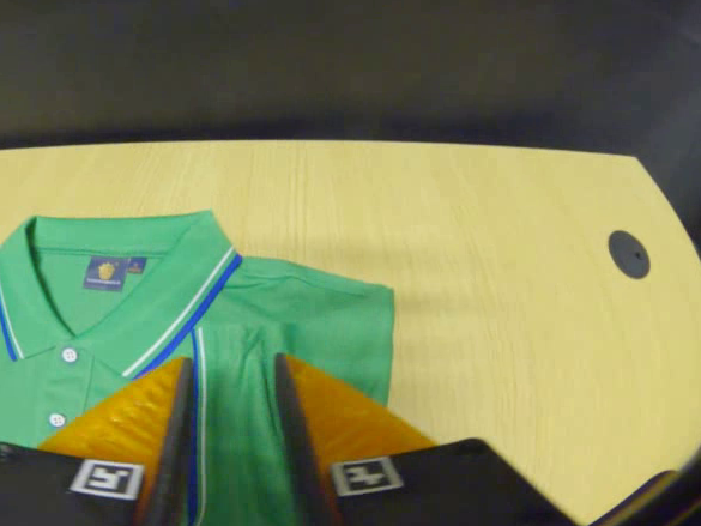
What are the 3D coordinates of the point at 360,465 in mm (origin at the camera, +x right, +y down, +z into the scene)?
(6, 53, 79)

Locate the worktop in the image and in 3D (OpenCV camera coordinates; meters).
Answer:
(493, 245), at (0.108, -0.011, 0.275)

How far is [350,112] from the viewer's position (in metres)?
0.311

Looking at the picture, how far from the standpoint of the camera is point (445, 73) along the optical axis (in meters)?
0.283

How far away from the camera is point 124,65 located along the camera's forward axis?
225 millimetres

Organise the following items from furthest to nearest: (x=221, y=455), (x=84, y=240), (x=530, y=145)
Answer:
(x=530, y=145)
(x=84, y=240)
(x=221, y=455)

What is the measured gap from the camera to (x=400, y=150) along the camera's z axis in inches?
12.90

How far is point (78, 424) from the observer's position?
81 mm

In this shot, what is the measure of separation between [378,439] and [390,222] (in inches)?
7.79

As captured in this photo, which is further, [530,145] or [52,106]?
[530,145]

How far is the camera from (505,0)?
0.219m

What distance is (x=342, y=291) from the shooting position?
233mm

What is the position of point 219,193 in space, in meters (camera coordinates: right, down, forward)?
(-0.096, -0.058, 0.269)

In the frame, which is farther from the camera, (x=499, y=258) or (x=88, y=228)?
(x=499, y=258)

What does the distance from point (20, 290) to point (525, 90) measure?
0.450 meters

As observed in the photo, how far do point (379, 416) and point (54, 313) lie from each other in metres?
0.199

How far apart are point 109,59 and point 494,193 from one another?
34.0 centimetres

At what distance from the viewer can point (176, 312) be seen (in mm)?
203
